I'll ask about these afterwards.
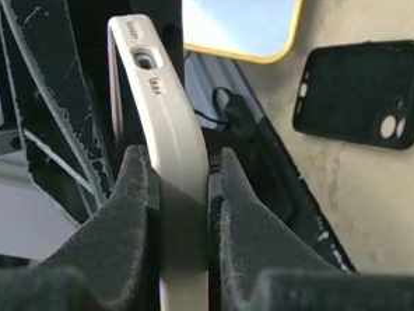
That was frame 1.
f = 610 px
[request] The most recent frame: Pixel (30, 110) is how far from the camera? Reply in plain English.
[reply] It's 22.1 cm away.
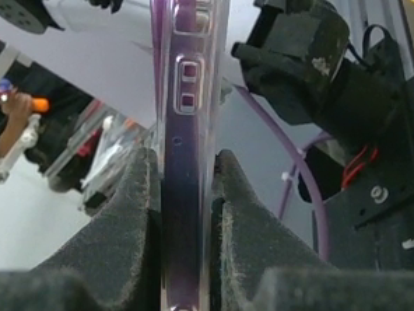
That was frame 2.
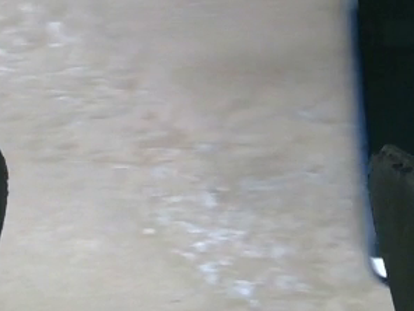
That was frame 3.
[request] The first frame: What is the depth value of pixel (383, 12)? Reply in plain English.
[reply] 46.2 cm, roughly.
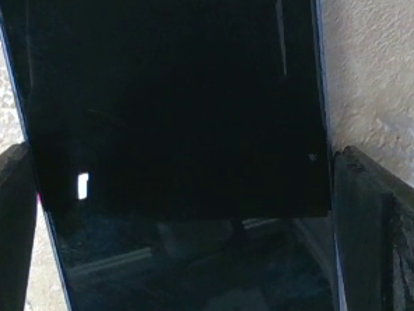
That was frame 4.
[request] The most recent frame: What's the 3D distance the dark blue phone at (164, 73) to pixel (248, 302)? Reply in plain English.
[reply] They're about 6.3 cm apart.
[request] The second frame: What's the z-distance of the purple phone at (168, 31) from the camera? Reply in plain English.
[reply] Its depth is about 9.9 cm.
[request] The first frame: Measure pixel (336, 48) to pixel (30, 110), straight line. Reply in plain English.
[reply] ~33.0 cm
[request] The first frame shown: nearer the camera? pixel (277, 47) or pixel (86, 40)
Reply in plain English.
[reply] Pixel (86, 40).
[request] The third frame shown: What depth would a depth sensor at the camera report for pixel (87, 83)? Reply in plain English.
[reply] 22.6 cm or so.
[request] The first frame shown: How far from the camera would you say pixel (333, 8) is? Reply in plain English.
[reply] About 52.9 cm from the camera.
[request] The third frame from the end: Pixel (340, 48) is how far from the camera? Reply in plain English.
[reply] That's 47.9 cm.
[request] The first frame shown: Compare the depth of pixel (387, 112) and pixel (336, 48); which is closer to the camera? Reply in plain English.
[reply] Closer: pixel (387, 112)
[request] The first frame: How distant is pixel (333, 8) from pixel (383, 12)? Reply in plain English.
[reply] I'd say 7.4 cm.
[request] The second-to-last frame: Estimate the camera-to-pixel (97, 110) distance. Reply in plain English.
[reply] Roughly 22.8 cm from the viewpoint.
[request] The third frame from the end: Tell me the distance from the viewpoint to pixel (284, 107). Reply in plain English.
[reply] About 49.3 cm.
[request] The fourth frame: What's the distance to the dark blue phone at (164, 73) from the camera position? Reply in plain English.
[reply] Looks like 13.6 cm.
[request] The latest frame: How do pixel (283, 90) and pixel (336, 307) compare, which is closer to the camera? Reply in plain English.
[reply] Going with pixel (283, 90).
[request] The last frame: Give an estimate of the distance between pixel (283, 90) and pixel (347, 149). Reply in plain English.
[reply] Around 2.2 cm.
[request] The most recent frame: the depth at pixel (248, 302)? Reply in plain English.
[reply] Roughly 15.9 cm.
